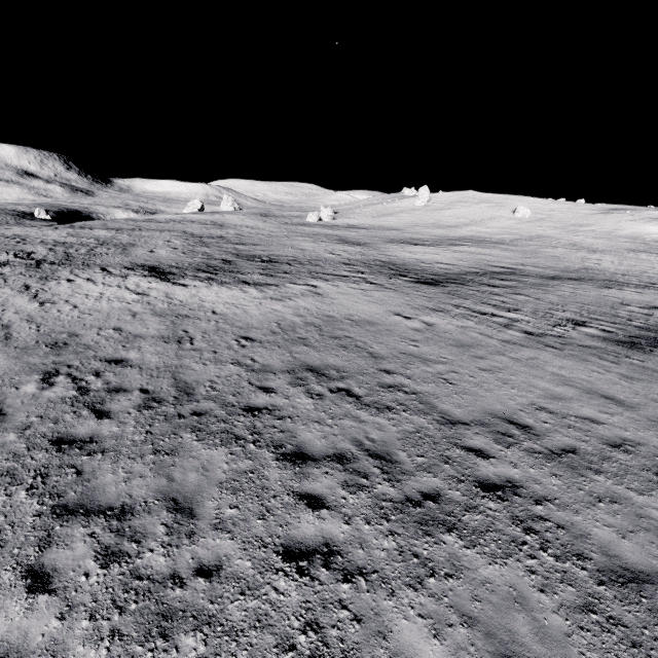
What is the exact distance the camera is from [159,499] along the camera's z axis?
605cm

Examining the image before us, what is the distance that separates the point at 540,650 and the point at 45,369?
43.2 ft

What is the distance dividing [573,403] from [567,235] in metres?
59.2

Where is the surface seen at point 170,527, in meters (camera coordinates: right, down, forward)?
(-2.68, 3.35, 5.54)

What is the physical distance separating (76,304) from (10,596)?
14.6m

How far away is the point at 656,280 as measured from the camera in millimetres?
32094

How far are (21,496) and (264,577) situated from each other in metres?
4.78

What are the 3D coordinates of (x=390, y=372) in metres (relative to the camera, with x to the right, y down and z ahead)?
(2.08, 1.48, 11.18)

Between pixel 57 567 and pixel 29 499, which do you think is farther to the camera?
pixel 29 499

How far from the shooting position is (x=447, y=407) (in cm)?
939

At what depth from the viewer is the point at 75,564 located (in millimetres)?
4914

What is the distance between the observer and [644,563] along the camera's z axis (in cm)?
542

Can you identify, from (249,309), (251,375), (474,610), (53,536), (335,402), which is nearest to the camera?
(474,610)

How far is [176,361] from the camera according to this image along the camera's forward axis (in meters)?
11.1

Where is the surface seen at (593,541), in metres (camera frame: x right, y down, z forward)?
(4.62, 3.71, 5.75)

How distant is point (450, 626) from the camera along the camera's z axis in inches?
175

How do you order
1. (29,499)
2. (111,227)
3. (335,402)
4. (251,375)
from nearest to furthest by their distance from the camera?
1. (29,499)
2. (335,402)
3. (251,375)
4. (111,227)

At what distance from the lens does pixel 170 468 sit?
675cm

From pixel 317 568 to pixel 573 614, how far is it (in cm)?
369

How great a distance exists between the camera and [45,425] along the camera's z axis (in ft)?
25.5

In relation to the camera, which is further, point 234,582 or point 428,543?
point 428,543

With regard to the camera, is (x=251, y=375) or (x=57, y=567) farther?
(x=251, y=375)

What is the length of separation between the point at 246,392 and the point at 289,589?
5.48 m
